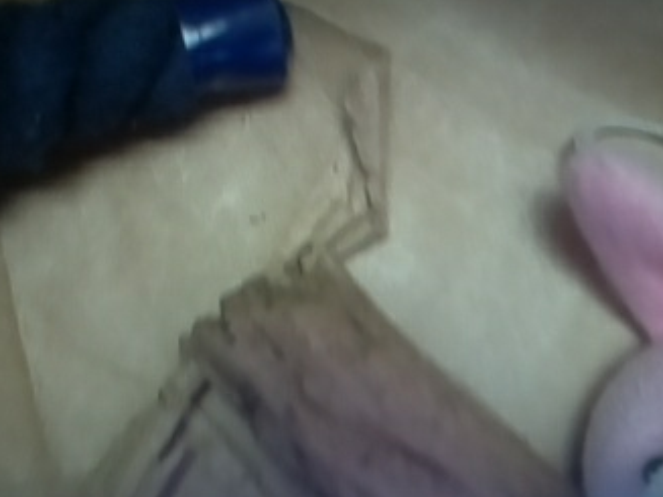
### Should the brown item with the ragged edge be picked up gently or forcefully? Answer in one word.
Gently

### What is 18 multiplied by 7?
It is 126

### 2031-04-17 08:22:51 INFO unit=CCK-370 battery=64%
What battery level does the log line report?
The log line reports a battery level of 64%.

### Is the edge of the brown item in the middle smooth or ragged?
Its edge is ragged and uneven.

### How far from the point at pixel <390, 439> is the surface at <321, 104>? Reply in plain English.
It comes to 4.7 cm.

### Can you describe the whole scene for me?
A blurry close-up shows a few things on a pale tan surface. A dark blue item with a shiny end is at the upper left, and a brownish item with a jagged edge runs through the middle. Part of something pink and rounded shows at the right.

